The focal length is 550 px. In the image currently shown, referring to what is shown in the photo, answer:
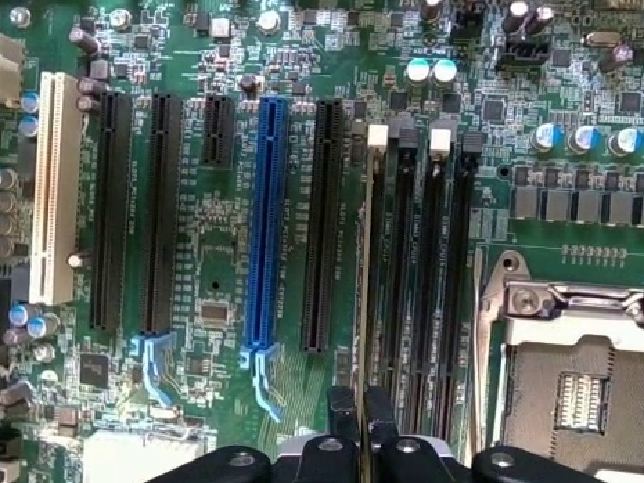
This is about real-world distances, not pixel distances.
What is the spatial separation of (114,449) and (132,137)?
0.12 m

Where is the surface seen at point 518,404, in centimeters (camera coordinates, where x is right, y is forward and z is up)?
(6.9, 19.2, -5.8)

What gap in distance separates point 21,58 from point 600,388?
248 mm

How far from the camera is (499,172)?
0.19 m

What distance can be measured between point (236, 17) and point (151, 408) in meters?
0.15

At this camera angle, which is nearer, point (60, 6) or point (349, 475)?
point (349, 475)

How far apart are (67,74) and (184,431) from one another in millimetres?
146

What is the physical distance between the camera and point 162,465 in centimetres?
20.3

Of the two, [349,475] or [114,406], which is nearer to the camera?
[349,475]

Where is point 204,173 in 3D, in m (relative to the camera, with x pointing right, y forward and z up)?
(-0.044, 0.206, 0.026)

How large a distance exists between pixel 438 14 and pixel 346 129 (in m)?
0.05

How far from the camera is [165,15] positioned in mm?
206

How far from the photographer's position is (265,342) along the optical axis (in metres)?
0.19

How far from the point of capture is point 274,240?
197 millimetres

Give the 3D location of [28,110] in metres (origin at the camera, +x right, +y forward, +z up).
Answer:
(-0.111, 0.204, 0.050)

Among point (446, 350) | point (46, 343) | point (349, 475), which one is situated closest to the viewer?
point (349, 475)

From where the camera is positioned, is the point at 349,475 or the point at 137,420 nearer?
the point at 349,475

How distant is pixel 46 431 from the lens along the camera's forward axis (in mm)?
215

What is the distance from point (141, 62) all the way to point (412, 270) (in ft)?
0.42

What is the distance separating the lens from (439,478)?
0.10 m

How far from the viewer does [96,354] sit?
21.2 cm

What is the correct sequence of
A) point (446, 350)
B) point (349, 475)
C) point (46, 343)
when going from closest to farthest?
point (349, 475)
point (446, 350)
point (46, 343)

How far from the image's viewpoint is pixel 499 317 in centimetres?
19.1
